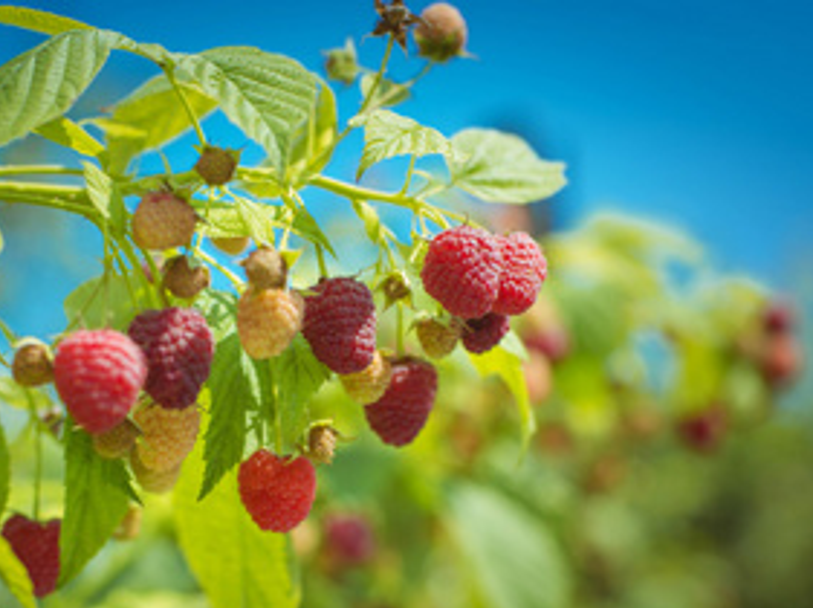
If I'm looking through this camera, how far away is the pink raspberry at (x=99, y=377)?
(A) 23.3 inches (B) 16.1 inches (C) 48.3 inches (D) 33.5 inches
B
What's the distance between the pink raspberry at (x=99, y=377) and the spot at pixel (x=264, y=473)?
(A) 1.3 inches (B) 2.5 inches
B
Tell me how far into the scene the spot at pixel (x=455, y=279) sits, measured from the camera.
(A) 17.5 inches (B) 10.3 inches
A
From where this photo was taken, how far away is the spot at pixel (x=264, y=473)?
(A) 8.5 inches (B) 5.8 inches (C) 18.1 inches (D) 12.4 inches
C
